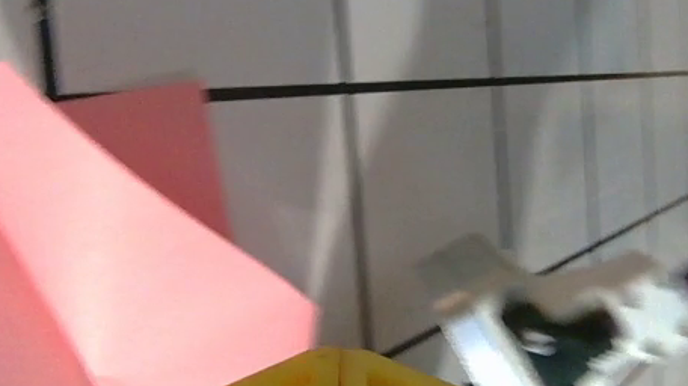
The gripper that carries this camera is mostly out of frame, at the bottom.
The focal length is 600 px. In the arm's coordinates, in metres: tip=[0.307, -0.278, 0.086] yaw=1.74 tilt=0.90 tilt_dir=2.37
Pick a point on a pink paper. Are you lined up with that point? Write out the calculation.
Pink paper: at (39, 305)
Spot straight below the gripper: (122, 307)
Offset right in the image ≈ -0.017 m
Offset up in the image ≈ 0.002 m
Image right, in the arm's axes = (cos(yaw), sin(yaw)) = (cos(1.74), sin(1.74)) = (-0.168, 0.986)
Image up, in the arm's axes = (-sin(yaw), cos(yaw)) = (-0.986, -0.168)
Move = offset right · image right + offset up · image up = -0.017 · (-0.168, 0.986) + 0.002 · (-0.986, -0.168) = (0.001, -0.017) m
Goal = tip + move = (0.307, -0.278) + (0.001, -0.017) = (0.308, -0.295) m
Length of the move = √(0.001² + (-0.017)²) = 0.017 m
Lined up (within 0.02 m)? 0.017 < 0.02, so yes
